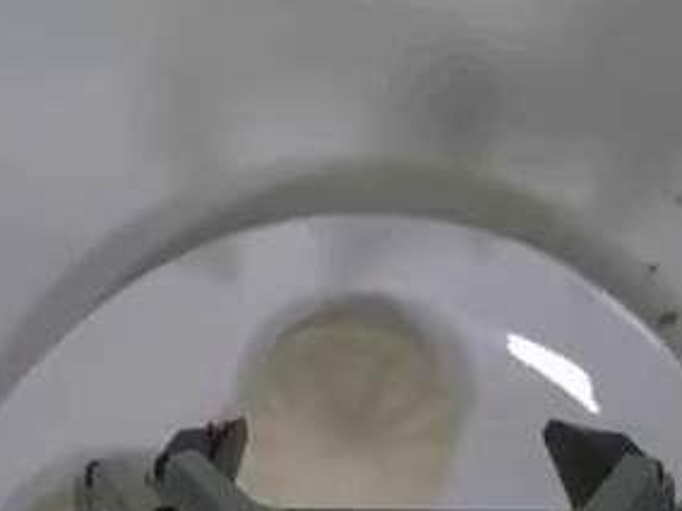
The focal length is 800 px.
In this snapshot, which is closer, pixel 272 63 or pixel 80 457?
pixel 80 457

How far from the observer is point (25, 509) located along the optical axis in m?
0.28

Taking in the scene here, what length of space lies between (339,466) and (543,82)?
6.88 inches

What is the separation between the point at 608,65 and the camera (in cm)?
32.9

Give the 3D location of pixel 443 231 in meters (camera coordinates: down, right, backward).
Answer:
(-0.009, 0.038, -0.296)

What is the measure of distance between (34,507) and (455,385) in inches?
6.23

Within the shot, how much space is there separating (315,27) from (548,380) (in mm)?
167

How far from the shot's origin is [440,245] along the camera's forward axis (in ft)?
0.98

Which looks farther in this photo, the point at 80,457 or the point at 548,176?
the point at 548,176

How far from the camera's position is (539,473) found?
311 mm

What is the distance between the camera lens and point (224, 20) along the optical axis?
0.31 metres

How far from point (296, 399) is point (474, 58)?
0.15 meters

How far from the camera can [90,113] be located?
30.4cm

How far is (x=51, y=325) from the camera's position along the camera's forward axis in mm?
299

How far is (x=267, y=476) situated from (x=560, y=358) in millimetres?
121

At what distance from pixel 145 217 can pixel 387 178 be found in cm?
9.5

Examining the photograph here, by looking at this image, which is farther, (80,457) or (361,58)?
(361,58)

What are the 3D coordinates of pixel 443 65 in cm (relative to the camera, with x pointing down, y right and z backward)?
(-7.7, 4.2, -32.1)

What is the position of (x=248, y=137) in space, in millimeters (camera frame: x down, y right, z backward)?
(-46, -36, -311)

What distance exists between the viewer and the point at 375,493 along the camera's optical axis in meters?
0.30

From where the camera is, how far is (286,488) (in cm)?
30.1
